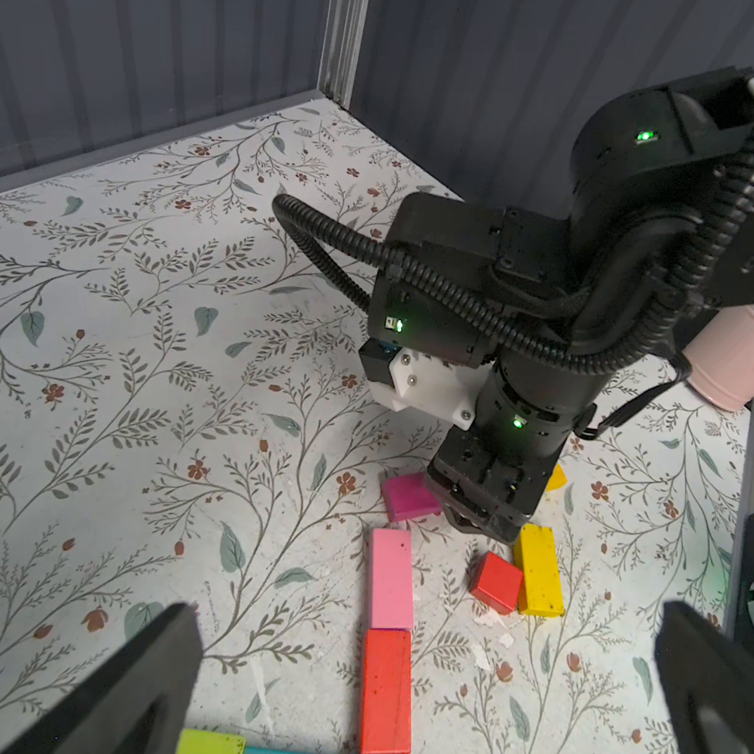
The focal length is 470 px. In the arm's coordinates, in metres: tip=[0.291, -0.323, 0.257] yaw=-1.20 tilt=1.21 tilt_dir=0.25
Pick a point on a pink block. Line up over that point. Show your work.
Pink block: pixel (390, 546)
Going straight down, the gripper lands at: (293, 736)
Error right in the image ≈ 0.047 m
Error up in the image ≈ 0.101 m
Image right, in the arm's axes = (cos(yaw), sin(yaw)) = (cos(-1.20), sin(-1.20)) = (0.362, -0.932)
Image up, in the arm's axes = (-sin(yaw), cos(yaw)) = (0.932, 0.362)
Move = error right × image right + error up × image up = 0.047 × (0.362, -0.932) + 0.101 × (0.932, 0.362) = (0.111, -0.007) m
Target = tip + move = (0.291, -0.323) + (0.111, -0.007) = (0.402, -0.330) m
Length of the move = √(0.111² + (-0.007)²) = 0.111 m
Lined up already (within 0.02 m)? 0.111 ≥ 0.02, so no
